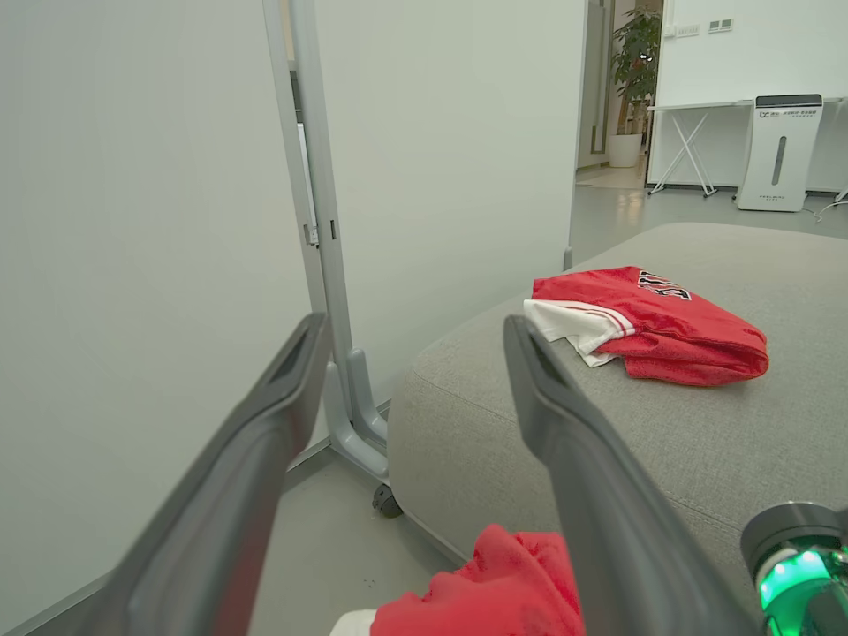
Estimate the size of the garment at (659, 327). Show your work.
True size ≈ 27.0 cm
Opposite edges: (532, 296), (767, 355)
Size in the image = √((767 - 532)² + (355 - 296)²) = 242 px
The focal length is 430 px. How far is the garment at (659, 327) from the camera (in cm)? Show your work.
Distance = focal length · true size / size in the image = 430 · 27.0 / 242 = 48.0 cm
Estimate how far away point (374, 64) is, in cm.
74.5
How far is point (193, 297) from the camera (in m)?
0.615
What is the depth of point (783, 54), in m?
2.548
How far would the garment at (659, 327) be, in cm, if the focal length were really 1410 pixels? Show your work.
Distance = focal length · true size / size in the image = 1410 · 27.0 / 242 = 157.3 cm
